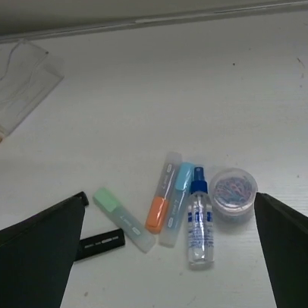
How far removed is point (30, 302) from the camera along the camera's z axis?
0.099 m

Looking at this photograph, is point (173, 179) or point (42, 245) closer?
point (42, 245)

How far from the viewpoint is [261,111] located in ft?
1.473

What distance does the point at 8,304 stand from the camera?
0.285 feet

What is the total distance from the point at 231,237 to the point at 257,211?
0.837ft

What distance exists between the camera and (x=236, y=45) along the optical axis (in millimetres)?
522

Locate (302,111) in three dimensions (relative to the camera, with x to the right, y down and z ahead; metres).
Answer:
(0.223, -0.064, 0.432)

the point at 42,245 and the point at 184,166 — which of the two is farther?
the point at 184,166

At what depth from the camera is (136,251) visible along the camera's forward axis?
403 mm

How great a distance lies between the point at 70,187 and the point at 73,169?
0.031 meters

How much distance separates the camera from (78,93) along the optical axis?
56.5 centimetres

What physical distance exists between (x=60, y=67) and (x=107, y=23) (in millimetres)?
139

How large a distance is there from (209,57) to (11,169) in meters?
0.390

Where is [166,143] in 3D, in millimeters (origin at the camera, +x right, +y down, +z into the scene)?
(20, -16, 467)

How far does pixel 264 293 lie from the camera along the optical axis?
1.111ft

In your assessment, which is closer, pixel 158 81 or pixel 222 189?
pixel 222 189

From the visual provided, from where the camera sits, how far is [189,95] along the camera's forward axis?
0.498 m

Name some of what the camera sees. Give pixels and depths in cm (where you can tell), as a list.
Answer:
- pale green marker [122, 218]: 41.5 cm
- light-blue marker [177, 193]: 41.1 cm
- small round clear tub [234, 193]
- orange marker [161, 195]: 41.7 cm
